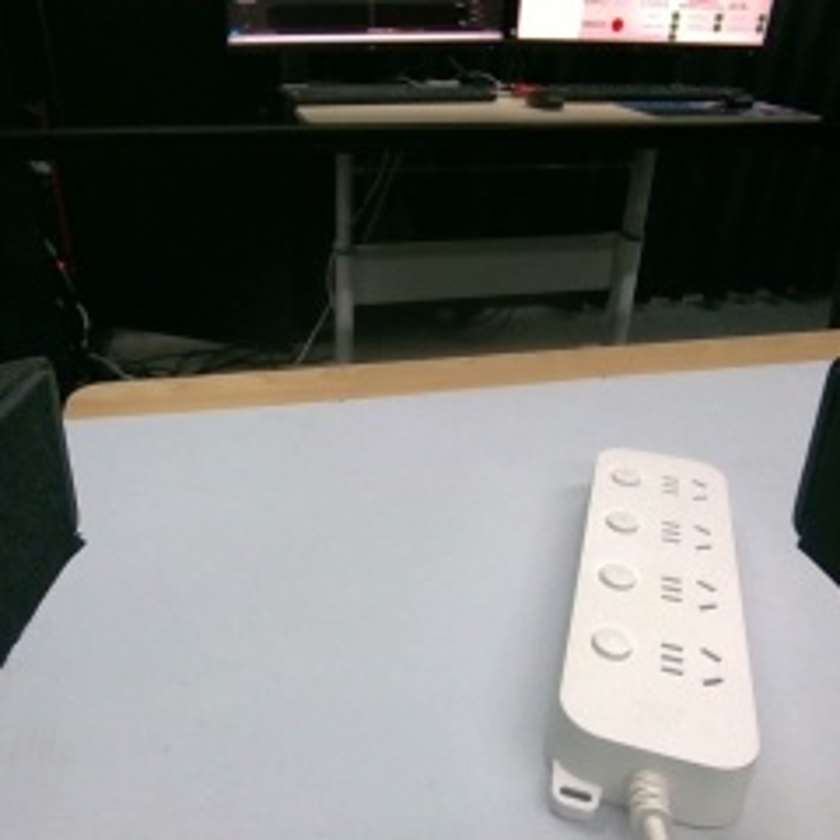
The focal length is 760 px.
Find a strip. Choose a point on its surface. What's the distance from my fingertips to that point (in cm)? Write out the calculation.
Where the fingertips would meet: pixel (449, 434), depth ≈ 11.2 cm
Strip: pixel (659, 635), depth ≈ 30.5 cm
Forward = object depth − fingertip depth = 30.5 − 11.2 = 19.3 cm
Right of the fingertips ≈ 10.2 cm
Down from the fingertips ≈ 8.4 cm
Total distance = √(forward² + right² + down²) = √(19.3² + 10.2² + 8.4²) = 23.4 cm
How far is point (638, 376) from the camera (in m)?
0.598
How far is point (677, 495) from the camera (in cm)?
39.2
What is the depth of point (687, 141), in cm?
135.6
